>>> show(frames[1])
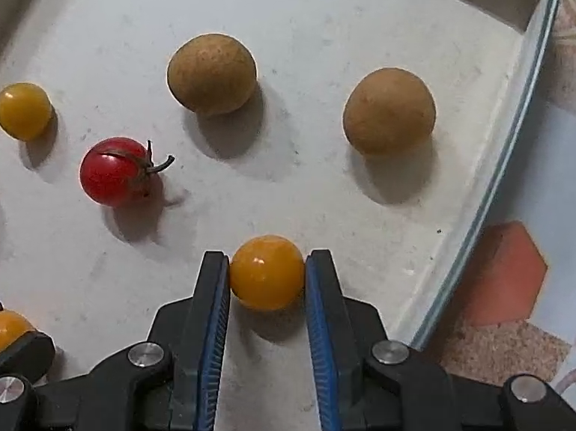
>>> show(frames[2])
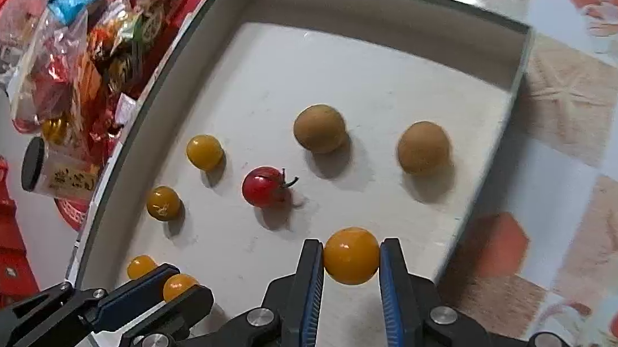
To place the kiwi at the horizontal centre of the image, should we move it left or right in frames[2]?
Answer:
left
